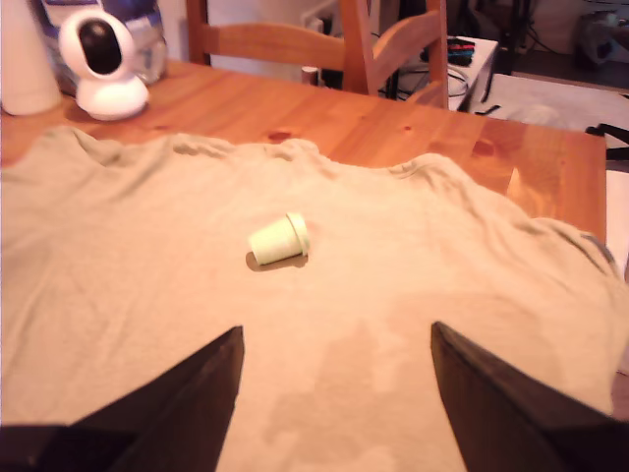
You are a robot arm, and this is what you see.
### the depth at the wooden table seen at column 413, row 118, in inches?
21.4 inches or so.

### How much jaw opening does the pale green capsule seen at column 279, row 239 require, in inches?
Something like 1.2 inches.

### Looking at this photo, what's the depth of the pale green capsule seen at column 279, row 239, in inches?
About 13.1 inches.

